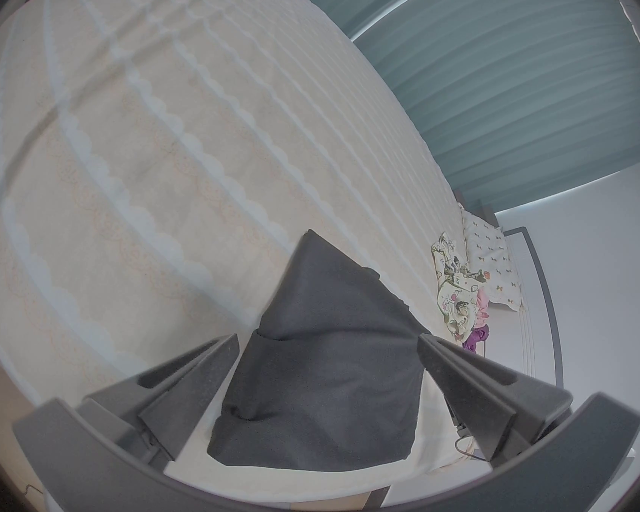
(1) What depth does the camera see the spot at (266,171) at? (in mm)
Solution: 189 mm
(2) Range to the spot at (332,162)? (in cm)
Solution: 27.0 cm
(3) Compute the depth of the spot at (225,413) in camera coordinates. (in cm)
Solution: 10.3 cm
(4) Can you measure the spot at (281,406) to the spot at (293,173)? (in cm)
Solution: 22.5 cm
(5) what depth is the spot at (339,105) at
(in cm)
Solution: 33.9 cm
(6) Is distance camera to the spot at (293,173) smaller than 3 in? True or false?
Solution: false
